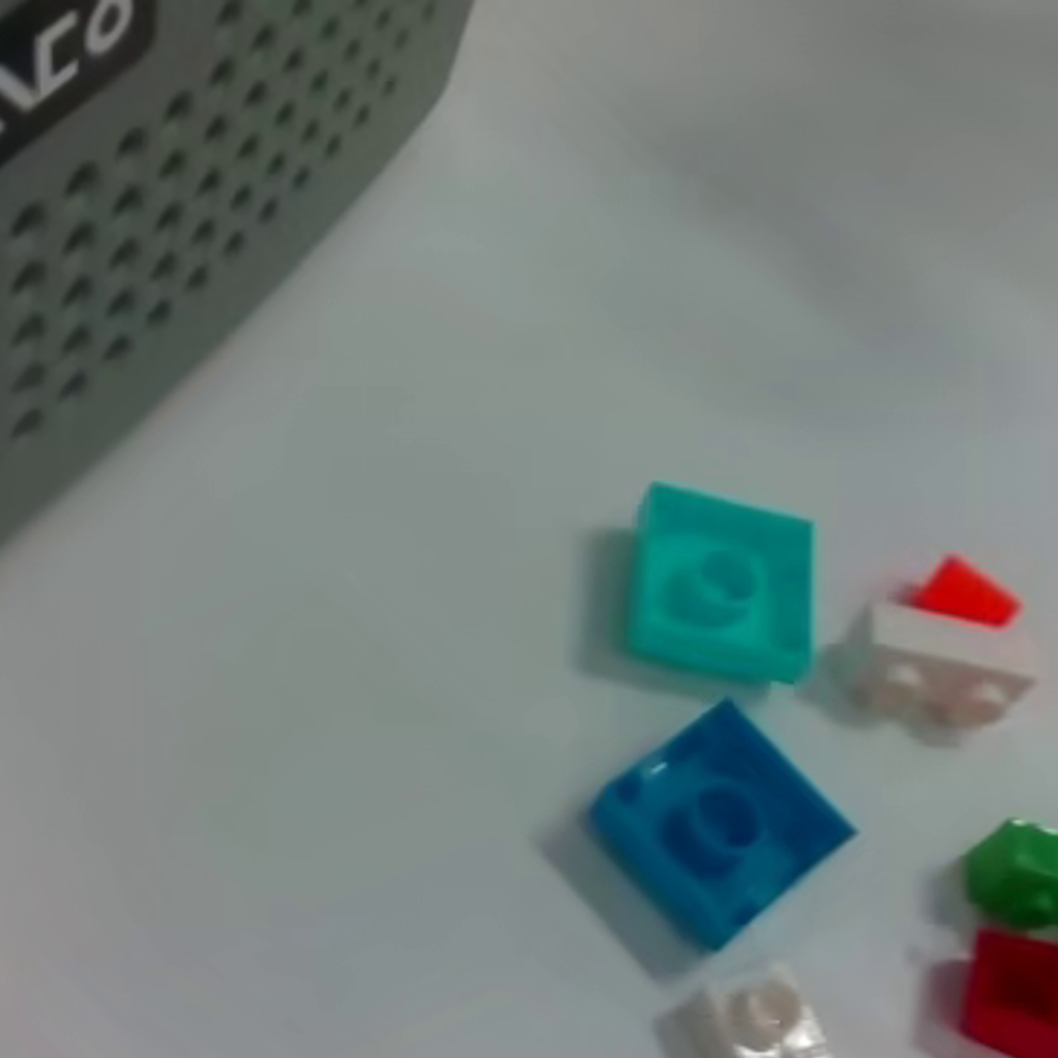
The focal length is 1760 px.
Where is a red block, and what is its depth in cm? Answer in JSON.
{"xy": [960, 592], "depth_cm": 32.5}
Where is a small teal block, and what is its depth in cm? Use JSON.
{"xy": [723, 566], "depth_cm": 32.0}
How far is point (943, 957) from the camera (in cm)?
30.2
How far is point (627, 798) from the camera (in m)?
0.290
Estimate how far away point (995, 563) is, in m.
0.351
